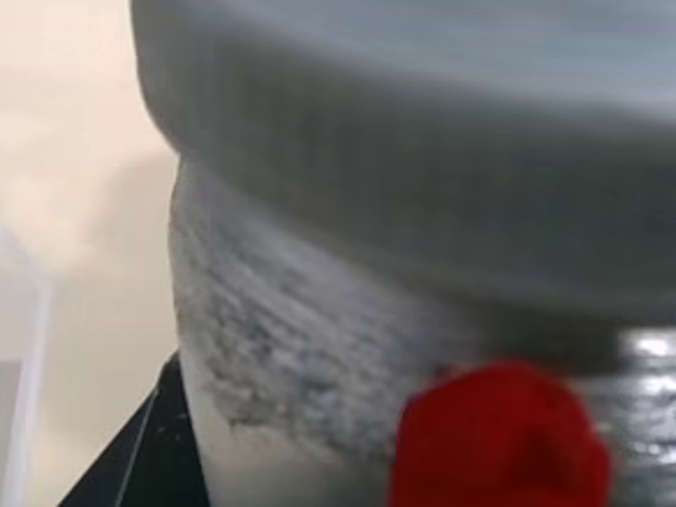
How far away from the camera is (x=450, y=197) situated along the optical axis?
0.048m

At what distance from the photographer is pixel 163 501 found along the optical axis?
0.216 ft

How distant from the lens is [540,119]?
0.046m

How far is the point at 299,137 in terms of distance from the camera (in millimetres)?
51

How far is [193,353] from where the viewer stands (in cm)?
6.0

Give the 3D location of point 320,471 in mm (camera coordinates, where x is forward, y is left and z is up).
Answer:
(55, 1, -13)

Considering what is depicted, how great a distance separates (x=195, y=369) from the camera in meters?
0.060

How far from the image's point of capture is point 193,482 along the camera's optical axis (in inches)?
2.65

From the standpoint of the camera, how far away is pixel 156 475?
2.69 inches

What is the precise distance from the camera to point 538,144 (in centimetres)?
4.6
